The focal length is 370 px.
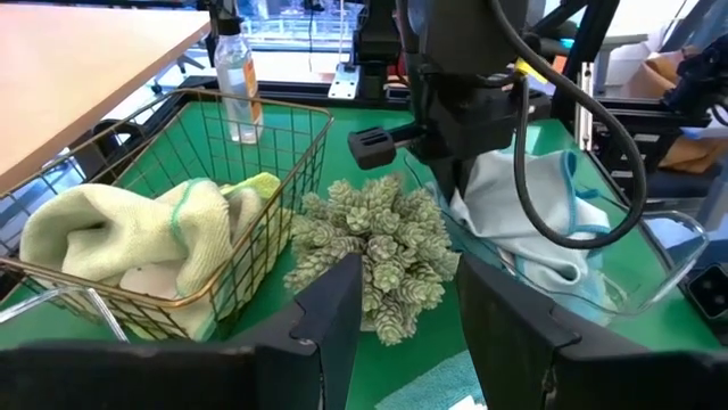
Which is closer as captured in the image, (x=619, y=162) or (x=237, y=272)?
(x=237, y=272)

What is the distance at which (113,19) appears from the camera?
1.018 metres

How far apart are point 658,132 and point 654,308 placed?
0.480 metres

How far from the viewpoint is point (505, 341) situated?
2.91 inches

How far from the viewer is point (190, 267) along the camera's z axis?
0.249 meters

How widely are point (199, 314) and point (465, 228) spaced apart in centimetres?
23.9

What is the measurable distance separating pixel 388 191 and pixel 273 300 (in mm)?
182

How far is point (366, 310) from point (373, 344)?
0.339 ft

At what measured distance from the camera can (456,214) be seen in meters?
0.347

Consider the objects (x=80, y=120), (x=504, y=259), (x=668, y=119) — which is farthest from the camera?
(x=668, y=119)

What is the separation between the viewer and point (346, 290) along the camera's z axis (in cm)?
7.9

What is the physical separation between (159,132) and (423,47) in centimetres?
55.0

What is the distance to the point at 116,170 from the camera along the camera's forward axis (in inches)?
21.20

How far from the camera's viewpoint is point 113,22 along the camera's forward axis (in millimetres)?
1009

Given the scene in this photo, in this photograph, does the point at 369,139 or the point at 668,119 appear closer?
the point at 369,139

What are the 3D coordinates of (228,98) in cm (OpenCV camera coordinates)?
(-20.3, -16.2, 53.6)

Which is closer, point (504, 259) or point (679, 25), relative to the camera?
point (504, 259)

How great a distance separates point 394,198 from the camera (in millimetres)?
309

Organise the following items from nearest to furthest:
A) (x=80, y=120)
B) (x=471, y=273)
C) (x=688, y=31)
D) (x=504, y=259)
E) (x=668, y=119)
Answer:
(x=471, y=273) → (x=504, y=259) → (x=80, y=120) → (x=668, y=119) → (x=688, y=31)

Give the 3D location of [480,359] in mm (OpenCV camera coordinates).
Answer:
(27, 35, 87)

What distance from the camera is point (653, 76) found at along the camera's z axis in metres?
1.092

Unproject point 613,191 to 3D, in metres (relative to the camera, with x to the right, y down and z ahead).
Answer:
(0.366, -0.026, 0.543)

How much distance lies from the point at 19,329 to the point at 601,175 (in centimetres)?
75.1
